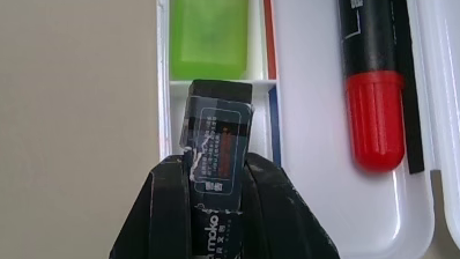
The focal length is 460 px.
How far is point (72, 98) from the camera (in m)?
0.162
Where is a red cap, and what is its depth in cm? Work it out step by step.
Position in the image: (375, 91)
Edges: (374, 72), (376, 171)
Apparent size = sqrt((376 - 374)^2 + (171 - 72)^2) = 99 px
Physical size: about 3.3 cm
Distance from the camera = focal length * physical size / apparent size = 460 * 3.3 / 99 = 15.3 cm
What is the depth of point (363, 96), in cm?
15.3
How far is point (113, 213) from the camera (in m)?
0.155
